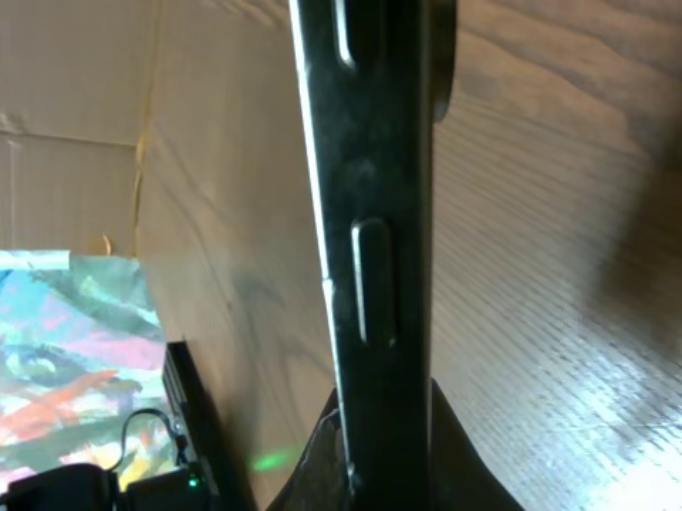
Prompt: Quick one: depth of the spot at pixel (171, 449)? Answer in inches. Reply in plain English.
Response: The distance between the lens and the spot at pixel (171, 449) is 20.0 inches.

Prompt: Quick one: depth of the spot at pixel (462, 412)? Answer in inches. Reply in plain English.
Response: The distance between the lens and the spot at pixel (462, 412) is 7.9 inches.

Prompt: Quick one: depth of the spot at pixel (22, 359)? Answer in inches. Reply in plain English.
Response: The distance between the lens and the spot at pixel (22, 359) is 36.4 inches.

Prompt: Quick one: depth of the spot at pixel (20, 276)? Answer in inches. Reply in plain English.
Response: The distance between the lens and the spot at pixel (20, 276) is 33.3 inches.

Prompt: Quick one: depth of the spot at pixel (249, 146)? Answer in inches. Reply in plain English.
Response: The distance between the lens and the spot at pixel (249, 146) is 16.3 inches.

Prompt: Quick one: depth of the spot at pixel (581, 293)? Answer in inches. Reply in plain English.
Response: The distance between the lens and the spot at pixel (581, 293) is 6.1 inches.

